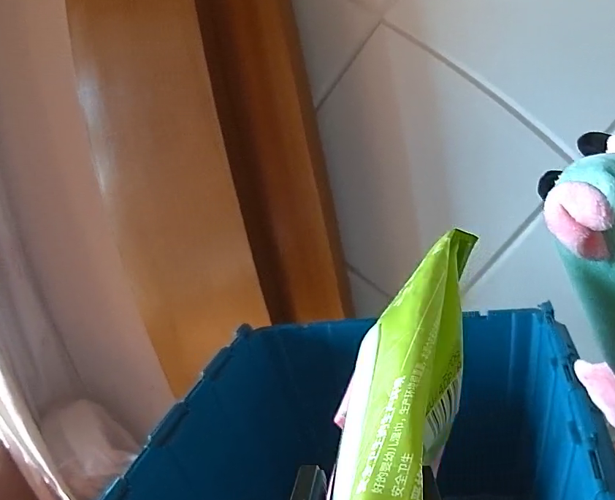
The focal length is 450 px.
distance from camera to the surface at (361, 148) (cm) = 79
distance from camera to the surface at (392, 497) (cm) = 8
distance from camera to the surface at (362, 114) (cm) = 77
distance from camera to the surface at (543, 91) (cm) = 64
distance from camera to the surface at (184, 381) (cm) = 90
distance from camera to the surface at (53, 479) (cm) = 98
